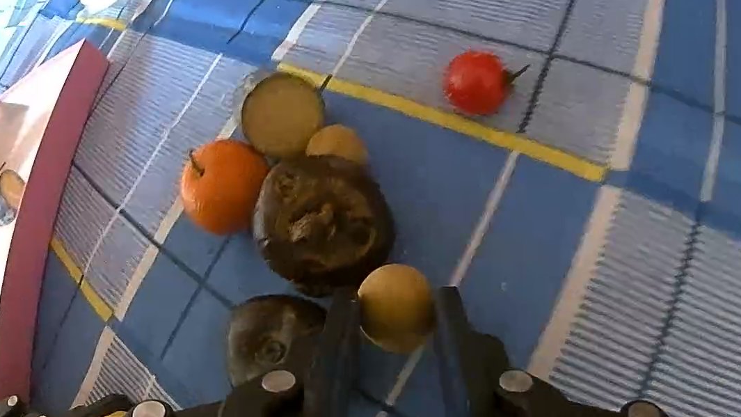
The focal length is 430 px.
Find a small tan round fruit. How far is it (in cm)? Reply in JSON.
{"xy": [396, 308], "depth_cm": 11.5}
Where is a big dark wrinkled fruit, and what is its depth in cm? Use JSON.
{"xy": [325, 225], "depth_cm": 13.4}
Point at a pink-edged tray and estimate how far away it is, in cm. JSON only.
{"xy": [57, 145], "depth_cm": 21.6}
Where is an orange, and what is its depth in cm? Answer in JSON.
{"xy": [220, 186], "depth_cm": 15.2}
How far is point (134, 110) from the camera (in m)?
0.23
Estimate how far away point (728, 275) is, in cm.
11.7
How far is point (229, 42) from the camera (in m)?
0.23
